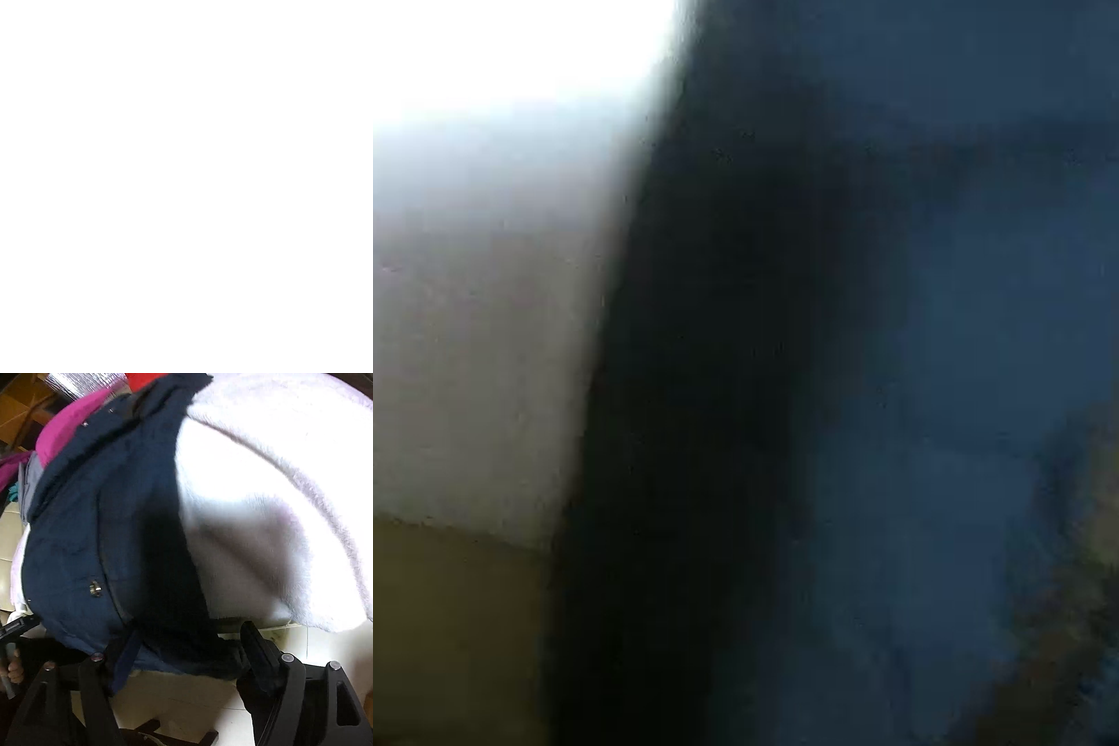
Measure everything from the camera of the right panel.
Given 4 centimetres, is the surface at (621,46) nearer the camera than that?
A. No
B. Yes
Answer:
A
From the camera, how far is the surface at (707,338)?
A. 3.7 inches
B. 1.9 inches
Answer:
A
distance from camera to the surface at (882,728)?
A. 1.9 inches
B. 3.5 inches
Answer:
B
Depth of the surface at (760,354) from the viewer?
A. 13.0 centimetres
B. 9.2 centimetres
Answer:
B
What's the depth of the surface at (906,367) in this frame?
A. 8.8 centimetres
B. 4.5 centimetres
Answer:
A
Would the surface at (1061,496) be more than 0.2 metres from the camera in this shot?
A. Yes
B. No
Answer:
B
